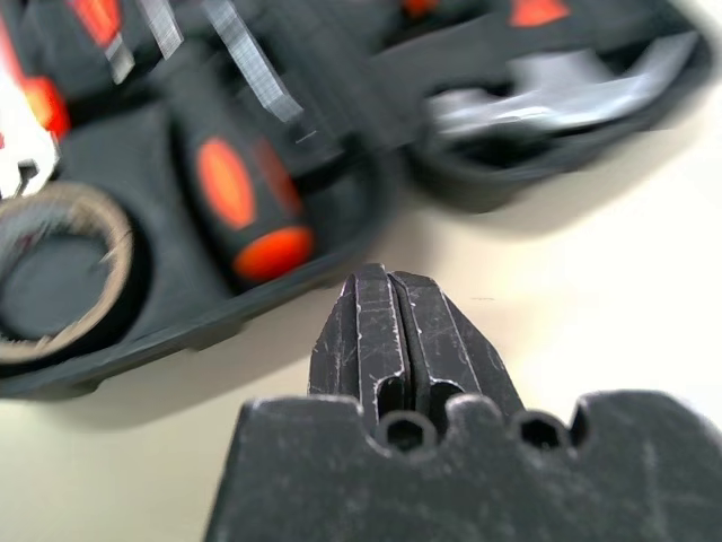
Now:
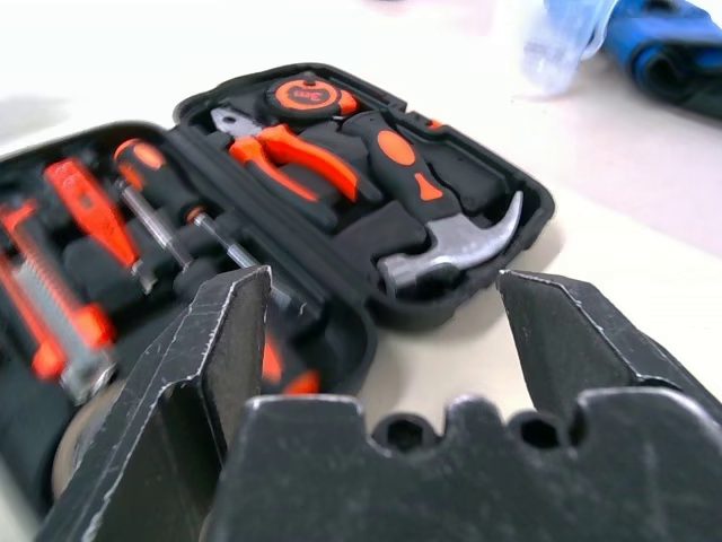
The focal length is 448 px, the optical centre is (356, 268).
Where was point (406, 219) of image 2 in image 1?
[500, 43]
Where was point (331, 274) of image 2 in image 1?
[362, 101]
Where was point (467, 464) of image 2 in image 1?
on the gripper
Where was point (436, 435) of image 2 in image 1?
on the gripper
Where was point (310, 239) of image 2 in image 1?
[348, 46]
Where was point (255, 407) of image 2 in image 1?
on the gripper
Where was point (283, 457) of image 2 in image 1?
on the gripper
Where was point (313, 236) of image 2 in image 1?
[352, 42]
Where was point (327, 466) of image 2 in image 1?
on the gripper
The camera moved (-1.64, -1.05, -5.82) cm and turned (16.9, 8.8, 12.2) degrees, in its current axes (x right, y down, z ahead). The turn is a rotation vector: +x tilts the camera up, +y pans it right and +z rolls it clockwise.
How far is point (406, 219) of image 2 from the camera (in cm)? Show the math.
Match in image 1: (500, 43)
Lens distortion: small
With the camera's turn undone = (500, 43) rotated by (-16.9, -8.8, -12.2) degrees = (386, 179)
Shift in y = 179 - 219 = -40 px
Pixels from centre = 179 - 268 = -89 px
Depth = (focal length × move down - pixels from centre × move ahead) / shift = (448 × (-1.05) - (-89) × (-5.82)) / (-40) = (-470.4 - 517.98) / (-40) = -988.38 / (-40) = 24.7 cm
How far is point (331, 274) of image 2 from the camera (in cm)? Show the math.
Match in image 1: (362, 101)
Lens distortion: small
With the camera's turn undone = (362, 101) rotated by (-16.9, -8.8, -12.2) degrees = (274, 248)
Shift in x = 274 - 331 = -57 px
Pixels from centre = 274 - 356 = -82 px
Depth = (focal length × move right - pixels from centre × move ahead) / shift = (448 × (-1.64) - (-82) × (-5.82)) / (-57) = (-734.72 - 477.24) / (-57) = -1211.96 / (-57) = 21.3 cm
